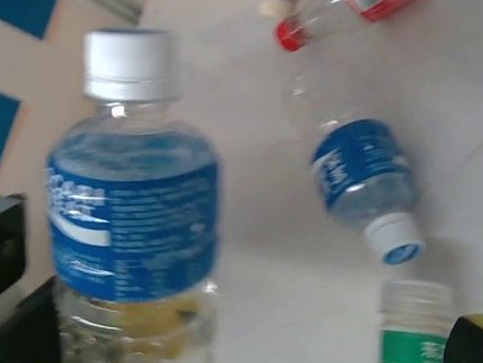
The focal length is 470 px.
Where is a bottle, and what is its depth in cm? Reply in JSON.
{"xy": [132, 173], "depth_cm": 14.7}
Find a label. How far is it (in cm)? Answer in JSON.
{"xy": [132, 241], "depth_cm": 14.9}
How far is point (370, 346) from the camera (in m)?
0.314
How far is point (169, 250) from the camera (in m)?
0.154
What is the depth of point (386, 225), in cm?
28.6
